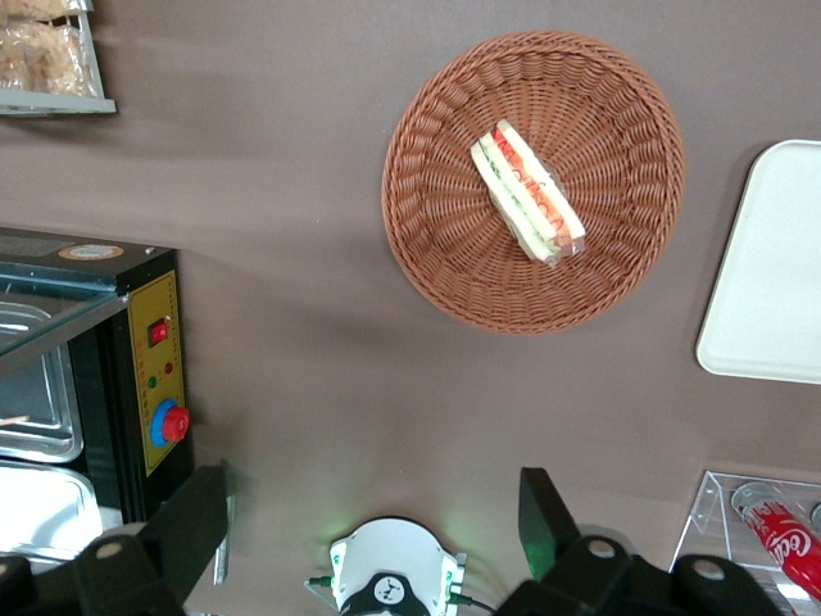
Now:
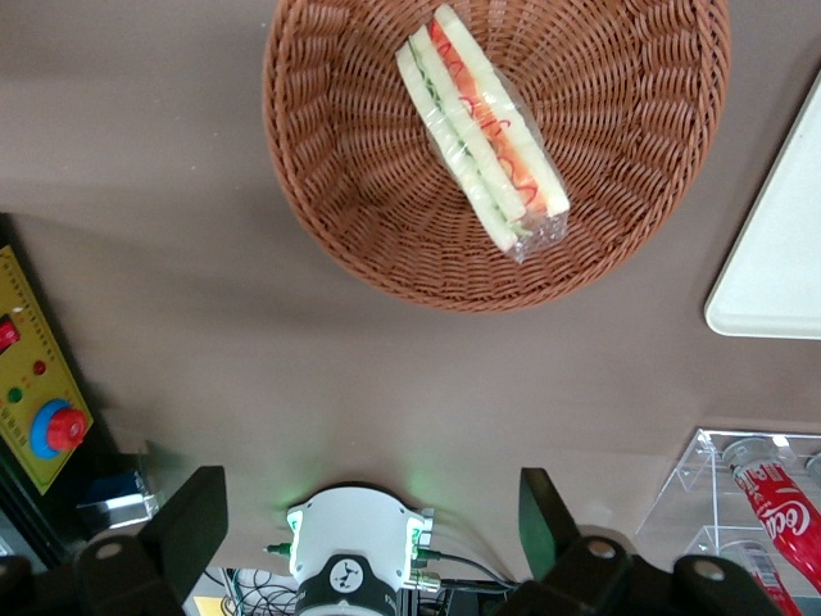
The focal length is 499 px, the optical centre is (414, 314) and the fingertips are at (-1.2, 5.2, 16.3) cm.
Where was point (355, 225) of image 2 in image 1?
[430, 263]
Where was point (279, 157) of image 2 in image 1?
[388, 207]
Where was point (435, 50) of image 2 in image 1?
[496, 145]
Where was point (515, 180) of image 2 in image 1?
[549, 217]
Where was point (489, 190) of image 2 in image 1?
[531, 223]
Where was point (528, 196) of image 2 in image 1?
[558, 226]
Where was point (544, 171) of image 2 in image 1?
[568, 211]
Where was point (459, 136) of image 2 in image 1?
[512, 193]
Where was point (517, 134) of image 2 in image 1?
[550, 190]
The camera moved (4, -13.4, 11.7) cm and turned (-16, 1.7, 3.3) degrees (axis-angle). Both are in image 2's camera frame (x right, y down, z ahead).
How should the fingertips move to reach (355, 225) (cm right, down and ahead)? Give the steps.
Same point in image 1: (430, 263)
Lens distortion: small
Without the rotation = (430, 263) rotated by (16, -1.7, -3.3) degrees = (408, 114)
Disparity in y = 114 - 225 = -111 px
Pixels from centre = 114 - 314 = -200 px
Depth = (focal length * move down - pixels from centre * move ahead) / disparity = (499 * (-13.4) - (-200) * 11.7) / (-111) = (-6686.6 - (-2340)) / (-111) = -4346.6 / (-111) = 39.2 cm
Right of the camera = (x - centre x) * depth / focal length = (355 - 414) * 39.2 / 499 = -4.6 cm
Down from the camera = (y - centre y) * depth / focal length = (225 - 314) * 39.2 / 499 = -7.0 cm
Offset = (right, down, depth) - fingertips = (-4.6, -7.0, 39.2) - (-1.2, 5.2, 16.3) = (-3.4, -12.2, 22.9) cm
Between the fingers? no
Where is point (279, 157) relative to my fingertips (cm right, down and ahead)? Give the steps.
Same point in image 1: (388, 207)
Lens distortion: small
Without the rotation = (388, 207) rotated by (16, -1.7, -3.3) degrees = (358, 50)
Disparity in y = 50 - 157 = -107 px
Pixels from centre = 50 - 314 = -264 px
Depth = (focal length * move down - pixels from centre * move ahead) / disparity = (499 * (-13.4) - (-264) * 11.7) / (-107) = (-6686.6 - (-3088.8)) / (-107) = -3597.8 / (-107) = 33.6 cm
Right of the camera = (x - centre x) * depth / focal length = (279 - 414) * 33.6 / 499 = -9.1 cm
Down from the camera = (y - centre y) * depth / focal length = (157 - 314) * 33.6 / 499 = -10.6 cm
Offset = (right, down, depth) - fingertips = (-9.1, -10.6, 33.6) - (-1.2, 5.2, 16.3) = (-7.9, -15.8, 17.3) cm
Between the fingers? no
